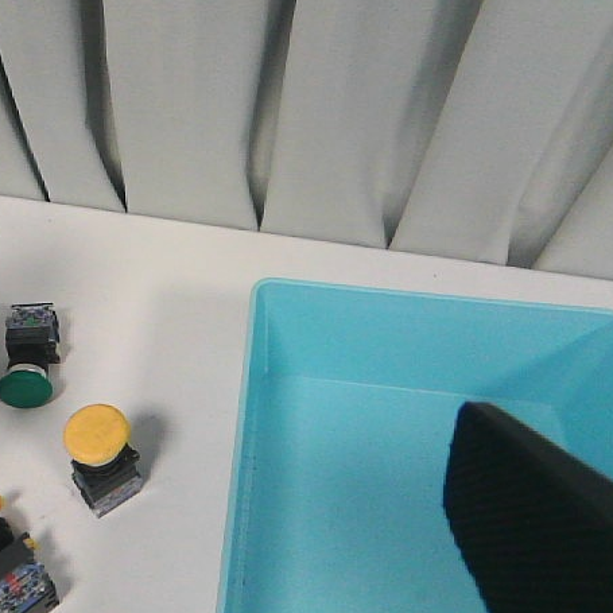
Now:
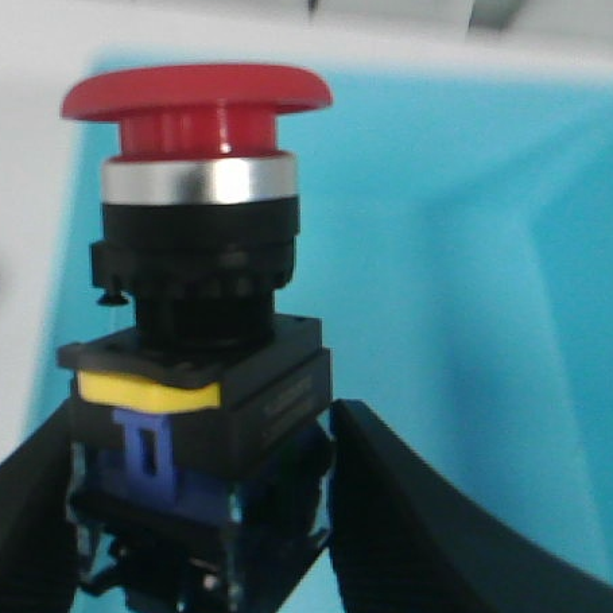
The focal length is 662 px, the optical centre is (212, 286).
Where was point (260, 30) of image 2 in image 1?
[352, 263]
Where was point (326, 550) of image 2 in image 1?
on the gripper
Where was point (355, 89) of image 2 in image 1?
[427, 310]
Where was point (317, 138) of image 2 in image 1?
[401, 340]
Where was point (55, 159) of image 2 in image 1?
[210, 347]
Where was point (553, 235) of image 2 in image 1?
[578, 417]
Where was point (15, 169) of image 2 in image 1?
[183, 353]
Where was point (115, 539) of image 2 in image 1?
on the gripper
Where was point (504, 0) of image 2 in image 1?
[532, 249]
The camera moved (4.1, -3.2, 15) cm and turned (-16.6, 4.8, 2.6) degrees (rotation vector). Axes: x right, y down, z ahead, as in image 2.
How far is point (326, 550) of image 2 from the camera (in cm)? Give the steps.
In image 1: it moves with the camera, so can't triangulate
Estimated depth ≈ 7.0 cm
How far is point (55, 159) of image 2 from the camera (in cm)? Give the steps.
In image 1: (210, 347)
Lens distortion: small
Without the rotation = (210, 347) rotated by (16.6, -4.8, -2.6) degrees = (152, 154)
Shift in x = 152 - 55 = 97 px
Pixels from centre = 152 - 212 = -60 px
Depth = (focal length · move right - pixels from centre · move ahead) / shift = (662 · 4.1 - (-60) · 15) / 97 = (2714.2 - (-900)) / 97 = 3614.2 / 97 = 37.3 cm
